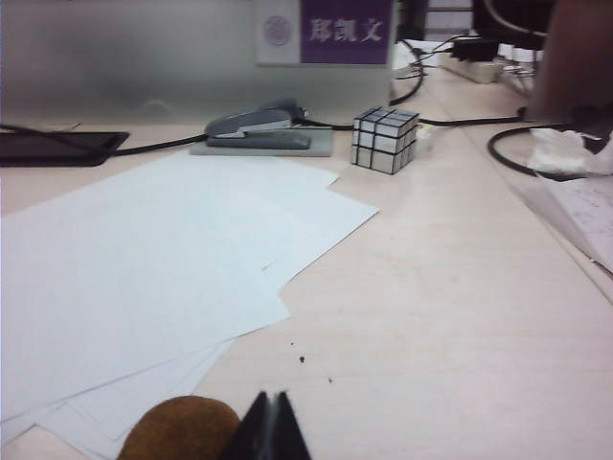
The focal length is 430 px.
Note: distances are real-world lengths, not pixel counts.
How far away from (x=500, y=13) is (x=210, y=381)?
0.804 metres

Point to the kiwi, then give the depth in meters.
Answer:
(181, 427), 0.185 meters

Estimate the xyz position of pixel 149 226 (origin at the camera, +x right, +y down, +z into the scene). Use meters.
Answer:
(-0.153, -0.002, 0.411)

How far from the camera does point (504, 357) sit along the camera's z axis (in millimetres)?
281

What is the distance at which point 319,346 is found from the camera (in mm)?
288

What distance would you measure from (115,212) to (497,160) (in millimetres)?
441

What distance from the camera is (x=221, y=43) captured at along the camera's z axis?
1.941ft

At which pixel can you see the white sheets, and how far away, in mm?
[144, 278], 347 mm

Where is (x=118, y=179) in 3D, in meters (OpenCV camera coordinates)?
(-0.219, -0.055, 0.495)

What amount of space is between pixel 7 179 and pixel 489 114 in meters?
0.663

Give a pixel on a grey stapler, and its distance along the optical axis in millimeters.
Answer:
(259, 122), 556 millimeters

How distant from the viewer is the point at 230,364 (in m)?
0.276

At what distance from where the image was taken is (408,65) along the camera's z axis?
86.2cm

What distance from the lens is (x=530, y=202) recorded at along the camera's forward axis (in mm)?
449

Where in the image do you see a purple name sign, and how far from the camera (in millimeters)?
(327, 32), 578 millimeters

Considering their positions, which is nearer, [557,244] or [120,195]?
[557,244]

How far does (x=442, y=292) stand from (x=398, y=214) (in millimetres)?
116

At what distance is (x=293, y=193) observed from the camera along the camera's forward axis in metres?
0.469

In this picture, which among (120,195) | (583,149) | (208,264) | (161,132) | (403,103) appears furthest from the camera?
(403,103)

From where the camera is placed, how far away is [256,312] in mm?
314

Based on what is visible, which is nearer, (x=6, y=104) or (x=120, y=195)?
(x=120, y=195)

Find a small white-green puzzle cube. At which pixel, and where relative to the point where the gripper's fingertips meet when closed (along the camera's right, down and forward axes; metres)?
(384,138), offset (0.090, -0.138, 0.394)
